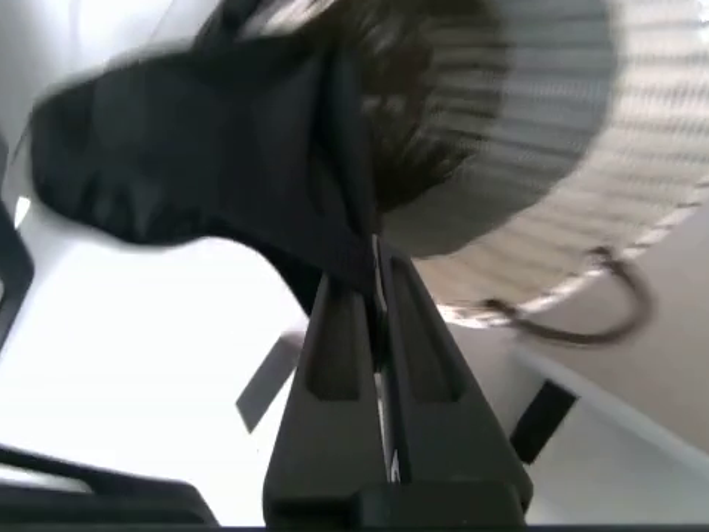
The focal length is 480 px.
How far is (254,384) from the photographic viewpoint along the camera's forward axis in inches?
32.64

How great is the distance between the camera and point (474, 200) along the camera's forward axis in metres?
0.62

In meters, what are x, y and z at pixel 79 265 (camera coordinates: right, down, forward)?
(-0.397, -0.001, 0.661)

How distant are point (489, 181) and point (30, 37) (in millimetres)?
595

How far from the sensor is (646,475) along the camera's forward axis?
1009mm

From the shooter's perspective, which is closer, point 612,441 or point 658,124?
point 658,124

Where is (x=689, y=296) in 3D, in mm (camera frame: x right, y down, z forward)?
(639, 58, 940)

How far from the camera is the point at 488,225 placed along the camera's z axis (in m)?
0.56

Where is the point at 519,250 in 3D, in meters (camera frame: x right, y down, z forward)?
(0.165, -0.016, 0.490)

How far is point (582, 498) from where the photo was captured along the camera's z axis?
1084 mm

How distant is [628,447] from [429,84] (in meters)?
0.88

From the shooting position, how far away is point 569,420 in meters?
1.18

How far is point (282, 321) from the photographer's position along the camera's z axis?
2.759ft

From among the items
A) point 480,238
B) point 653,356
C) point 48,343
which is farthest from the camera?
point 653,356

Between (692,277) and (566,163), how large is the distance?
0.55 meters

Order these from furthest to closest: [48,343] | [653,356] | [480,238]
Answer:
[653,356], [48,343], [480,238]

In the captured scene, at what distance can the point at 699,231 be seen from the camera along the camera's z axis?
37.98 inches

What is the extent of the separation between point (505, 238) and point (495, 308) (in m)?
0.14

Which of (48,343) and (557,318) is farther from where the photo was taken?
(557,318)

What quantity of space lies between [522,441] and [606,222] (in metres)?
0.93

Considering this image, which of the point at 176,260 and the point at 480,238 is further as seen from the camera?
the point at 176,260

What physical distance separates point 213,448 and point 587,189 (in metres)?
0.75

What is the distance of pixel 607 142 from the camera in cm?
57.4
